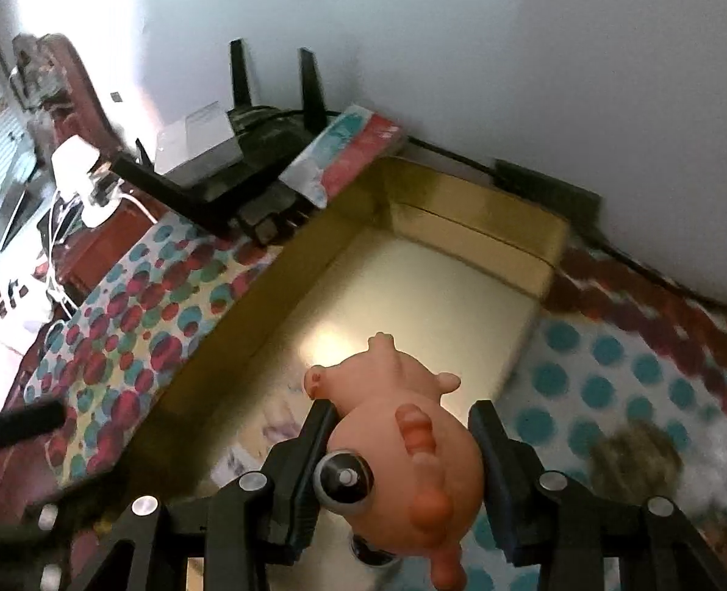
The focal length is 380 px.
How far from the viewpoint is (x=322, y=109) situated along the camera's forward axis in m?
0.335

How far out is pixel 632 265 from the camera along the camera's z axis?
0.806 feet

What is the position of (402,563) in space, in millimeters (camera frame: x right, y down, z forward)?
(18, 146, 167)

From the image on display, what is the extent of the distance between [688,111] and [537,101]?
11.7 cm

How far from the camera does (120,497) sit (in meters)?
0.174

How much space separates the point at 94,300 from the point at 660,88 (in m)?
0.520

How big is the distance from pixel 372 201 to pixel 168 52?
1.628 ft

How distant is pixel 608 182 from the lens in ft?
0.792

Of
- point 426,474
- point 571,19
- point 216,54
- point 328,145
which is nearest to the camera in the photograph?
point 426,474

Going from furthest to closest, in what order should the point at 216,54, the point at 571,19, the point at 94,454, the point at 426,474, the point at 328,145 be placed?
the point at 216,54 → the point at 328,145 → the point at 94,454 → the point at 571,19 → the point at 426,474

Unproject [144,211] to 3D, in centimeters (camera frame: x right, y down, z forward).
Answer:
(-56.9, -22.0, 83.5)

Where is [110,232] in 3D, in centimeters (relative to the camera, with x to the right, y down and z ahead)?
(-64.6, -16.5, 78.6)

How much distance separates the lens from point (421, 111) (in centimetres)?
31.4

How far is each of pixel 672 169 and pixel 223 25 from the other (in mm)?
496

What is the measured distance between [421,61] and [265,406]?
287mm

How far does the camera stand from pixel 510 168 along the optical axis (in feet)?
0.966

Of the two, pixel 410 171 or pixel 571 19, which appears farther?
pixel 410 171

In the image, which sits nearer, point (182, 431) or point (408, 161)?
point (182, 431)

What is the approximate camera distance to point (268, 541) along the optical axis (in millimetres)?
63

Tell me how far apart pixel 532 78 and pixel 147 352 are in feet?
1.212

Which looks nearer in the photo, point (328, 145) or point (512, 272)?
point (512, 272)

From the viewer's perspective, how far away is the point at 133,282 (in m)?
0.325

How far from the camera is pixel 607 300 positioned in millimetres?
234
